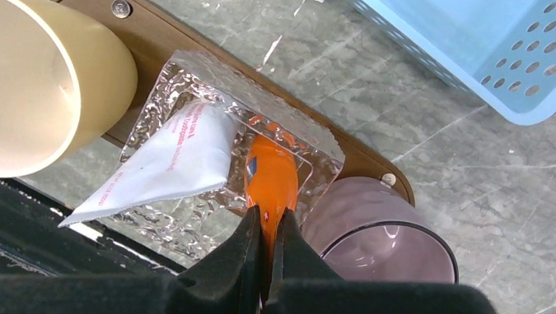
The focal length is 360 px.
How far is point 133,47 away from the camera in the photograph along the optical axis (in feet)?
0.80

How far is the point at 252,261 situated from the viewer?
0.09 m

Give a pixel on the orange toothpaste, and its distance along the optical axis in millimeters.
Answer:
(269, 182), 148 millimeters

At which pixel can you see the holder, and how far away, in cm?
(203, 77), 17.3 cm

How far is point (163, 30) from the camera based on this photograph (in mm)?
241

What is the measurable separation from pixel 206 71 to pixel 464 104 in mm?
208

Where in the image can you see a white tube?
(170, 160)

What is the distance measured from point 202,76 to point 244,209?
7.2 centimetres

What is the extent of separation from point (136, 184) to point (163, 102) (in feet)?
0.23

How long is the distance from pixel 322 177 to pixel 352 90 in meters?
0.12

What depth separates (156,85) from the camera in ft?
0.56

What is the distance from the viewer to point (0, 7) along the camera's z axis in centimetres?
16.2

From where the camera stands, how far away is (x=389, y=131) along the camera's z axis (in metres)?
0.29

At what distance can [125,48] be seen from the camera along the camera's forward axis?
233 millimetres

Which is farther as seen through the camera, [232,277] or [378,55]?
[378,55]

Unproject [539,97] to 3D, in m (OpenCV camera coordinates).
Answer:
(0.150, -0.034, 0.201)

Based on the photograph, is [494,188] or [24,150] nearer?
[24,150]

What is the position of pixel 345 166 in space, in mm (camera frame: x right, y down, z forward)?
(51, 7, 271)

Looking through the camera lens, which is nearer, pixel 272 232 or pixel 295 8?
pixel 272 232

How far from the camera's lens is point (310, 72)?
0.28 metres
